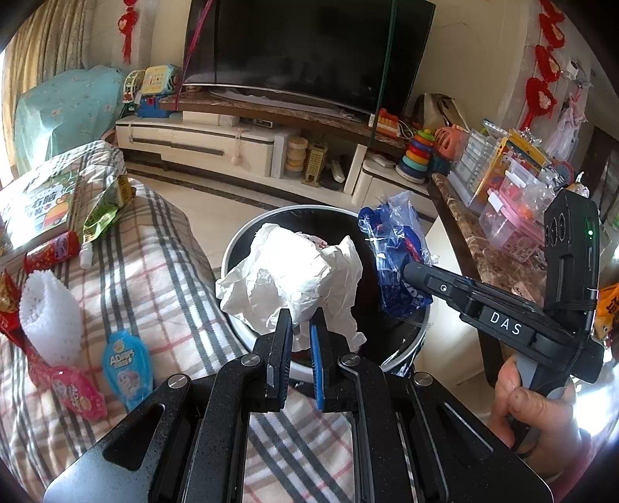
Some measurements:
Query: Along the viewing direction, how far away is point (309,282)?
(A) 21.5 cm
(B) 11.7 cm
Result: B
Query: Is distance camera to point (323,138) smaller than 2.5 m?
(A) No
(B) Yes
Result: B
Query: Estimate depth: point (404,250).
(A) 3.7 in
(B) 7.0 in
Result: B
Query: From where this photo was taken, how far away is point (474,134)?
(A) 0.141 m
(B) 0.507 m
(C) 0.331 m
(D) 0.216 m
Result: B
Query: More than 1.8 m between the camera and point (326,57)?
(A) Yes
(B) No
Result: B
